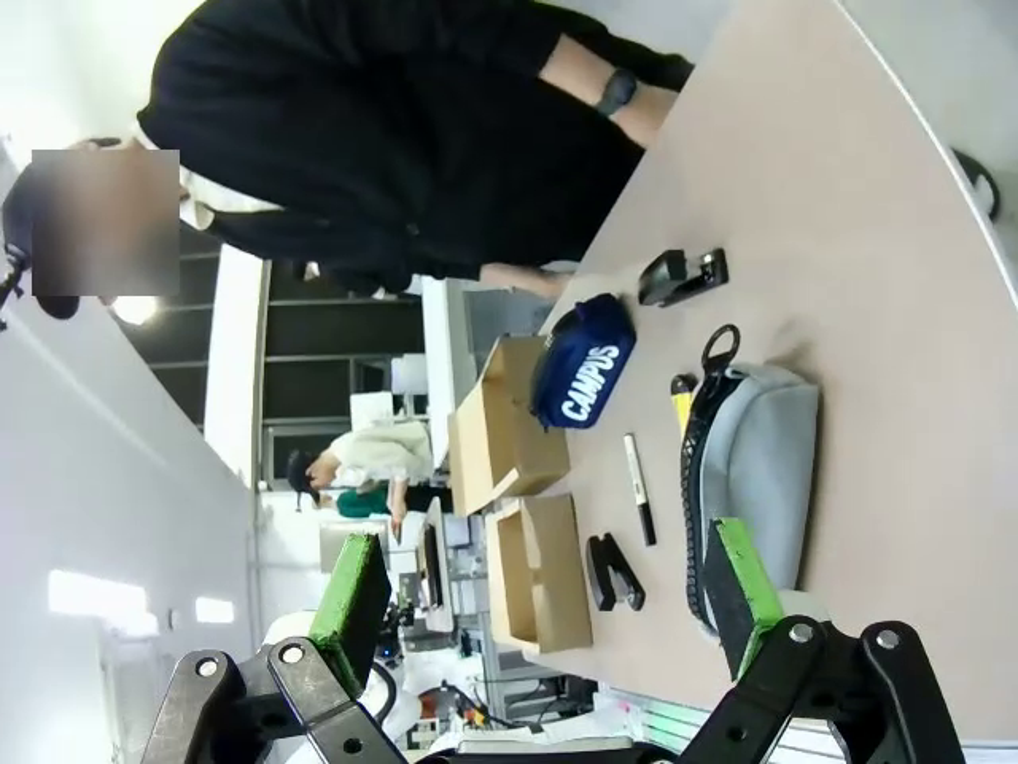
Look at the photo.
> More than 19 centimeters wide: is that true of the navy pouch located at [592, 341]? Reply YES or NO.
NO.
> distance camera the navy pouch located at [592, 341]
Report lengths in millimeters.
Around 669 millimeters.
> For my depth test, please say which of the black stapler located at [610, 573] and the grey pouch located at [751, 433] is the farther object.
The black stapler sits farther back.
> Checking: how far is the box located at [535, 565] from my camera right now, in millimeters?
841 millimeters.
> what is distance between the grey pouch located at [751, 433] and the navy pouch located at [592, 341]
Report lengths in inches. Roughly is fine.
About 12 inches.
